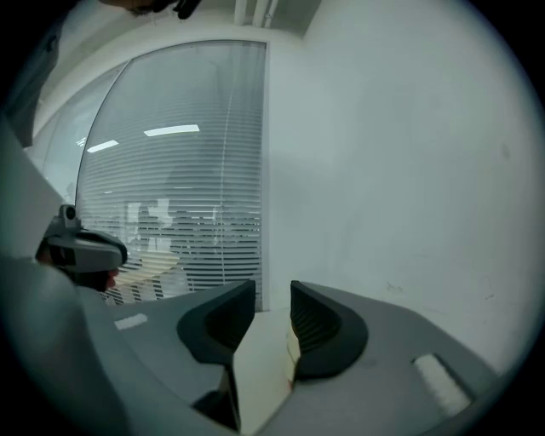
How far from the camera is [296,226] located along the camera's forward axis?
51.3cm

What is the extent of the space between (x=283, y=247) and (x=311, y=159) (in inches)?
15.44

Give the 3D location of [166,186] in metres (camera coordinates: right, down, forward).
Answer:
(-0.445, -0.126, 0.438)

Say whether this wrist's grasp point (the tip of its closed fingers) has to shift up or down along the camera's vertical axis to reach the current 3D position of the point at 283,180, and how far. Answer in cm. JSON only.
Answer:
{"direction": "up", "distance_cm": 20.0}

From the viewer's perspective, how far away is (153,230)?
1.381 feet

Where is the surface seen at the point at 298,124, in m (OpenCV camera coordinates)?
(0.112, -0.418, 0.503)

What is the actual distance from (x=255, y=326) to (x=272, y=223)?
1.314ft

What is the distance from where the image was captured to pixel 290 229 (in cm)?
50.9

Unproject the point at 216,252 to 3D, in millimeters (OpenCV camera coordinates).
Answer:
(-227, 142, 480)

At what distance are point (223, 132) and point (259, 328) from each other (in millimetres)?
805

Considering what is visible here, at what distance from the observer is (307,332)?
2.92 inches

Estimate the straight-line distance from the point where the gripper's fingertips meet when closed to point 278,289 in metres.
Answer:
0.458

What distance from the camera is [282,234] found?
503 millimetres

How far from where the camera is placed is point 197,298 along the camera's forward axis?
6.1cm

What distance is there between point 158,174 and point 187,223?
0.260 m

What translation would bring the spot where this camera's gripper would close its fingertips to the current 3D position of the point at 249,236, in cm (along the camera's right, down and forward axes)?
(-9.2, 2.4, 40.2)

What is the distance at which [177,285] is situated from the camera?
0.435 metres

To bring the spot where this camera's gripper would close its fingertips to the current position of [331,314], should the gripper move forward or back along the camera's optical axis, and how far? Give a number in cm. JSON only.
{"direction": "back", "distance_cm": 5.1}

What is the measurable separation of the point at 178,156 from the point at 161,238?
35.2 cm

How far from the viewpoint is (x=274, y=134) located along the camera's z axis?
50.1 centimetres

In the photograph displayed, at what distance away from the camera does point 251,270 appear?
1.663 feet

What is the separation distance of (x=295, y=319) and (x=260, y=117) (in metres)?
0.715
